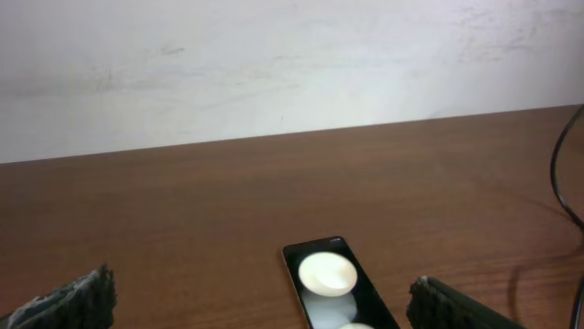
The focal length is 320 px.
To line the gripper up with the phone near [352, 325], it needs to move 0.070 m to the right.
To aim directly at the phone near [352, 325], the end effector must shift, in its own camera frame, down.
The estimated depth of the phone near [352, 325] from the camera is 0.264 m.
